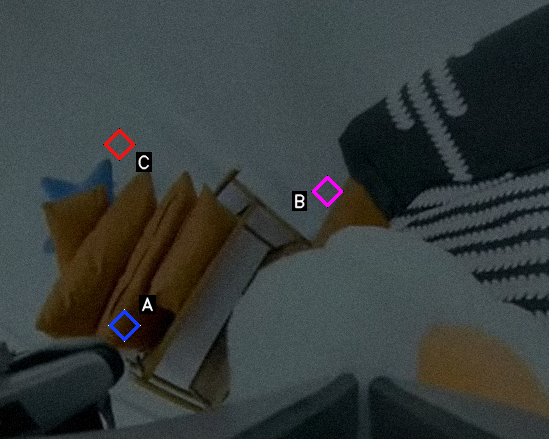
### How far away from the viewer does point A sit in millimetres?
It's roughly 787 mm from the lens.

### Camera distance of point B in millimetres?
Approximately 1089 mm.

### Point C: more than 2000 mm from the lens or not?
no

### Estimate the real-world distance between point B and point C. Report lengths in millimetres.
approx 816 mm

